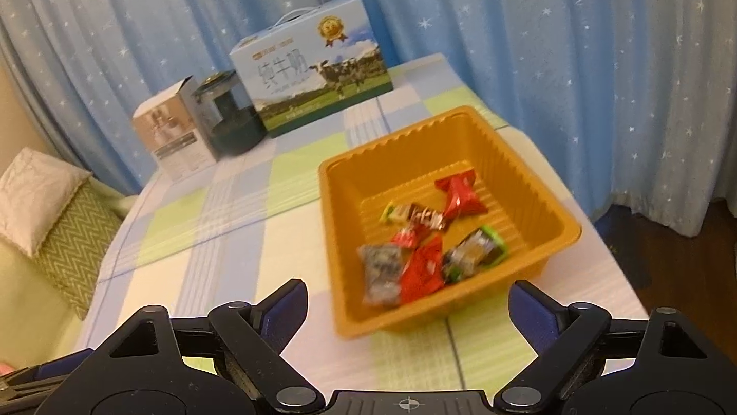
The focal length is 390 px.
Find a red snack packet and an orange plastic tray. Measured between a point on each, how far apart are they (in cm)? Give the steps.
Red snack packet: at (422, 277), depth ≈ 32.8 cm
Orange plastic tray: at (396, 168), depth ≈ 50.8 cm
Offset in the image plane ≈ 10.8 cm
Depth offset = 50.8 - 32.8 = 18.0 cm
Total distance = √(offset in the image plane² + depth offset²) = √(10.8² + 18.0²) = 21.0 cm
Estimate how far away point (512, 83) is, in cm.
94.1
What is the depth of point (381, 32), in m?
0.87
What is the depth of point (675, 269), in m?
1.02
